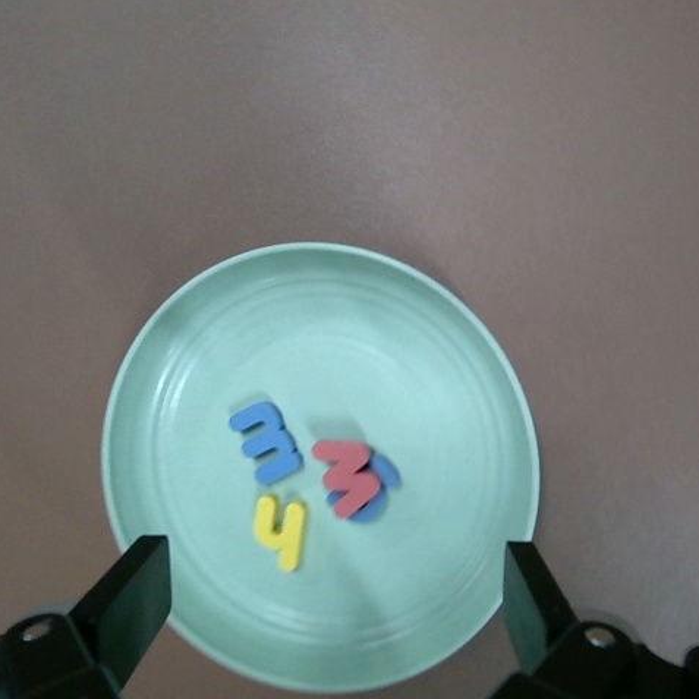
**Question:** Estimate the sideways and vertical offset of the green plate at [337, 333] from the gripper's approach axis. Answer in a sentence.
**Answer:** Shift 0.3 in left and 2.5 in up.

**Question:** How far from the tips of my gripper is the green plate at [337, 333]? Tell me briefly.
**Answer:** Something like 5.0 in.

